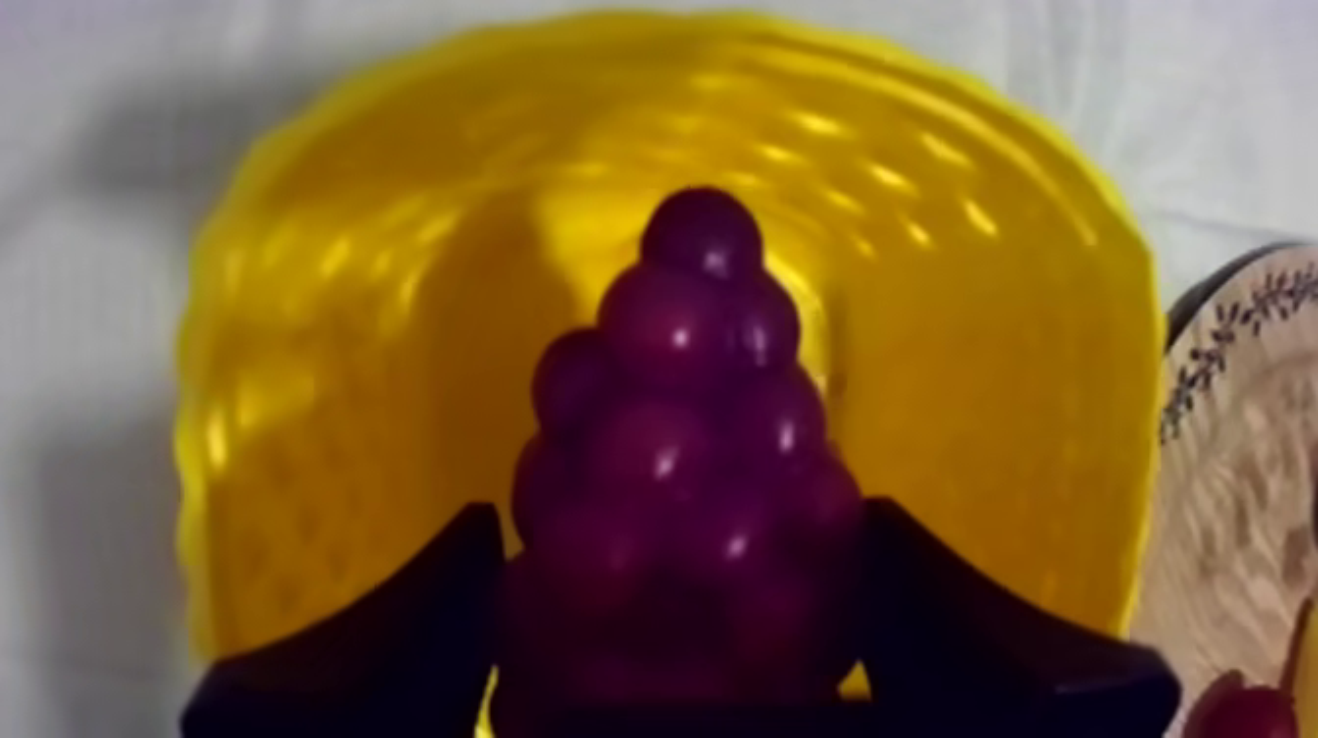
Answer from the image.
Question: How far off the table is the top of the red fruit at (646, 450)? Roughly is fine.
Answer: Its top is 12 cm up.

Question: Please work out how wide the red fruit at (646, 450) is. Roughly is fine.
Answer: That'd be about 2 cm.

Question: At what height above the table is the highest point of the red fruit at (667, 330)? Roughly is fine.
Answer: Its top is 12 cm up.

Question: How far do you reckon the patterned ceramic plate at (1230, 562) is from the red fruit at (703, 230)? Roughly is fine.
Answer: Around 32 cm.

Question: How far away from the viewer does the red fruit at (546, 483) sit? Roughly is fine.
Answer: 11 cm, roughly.

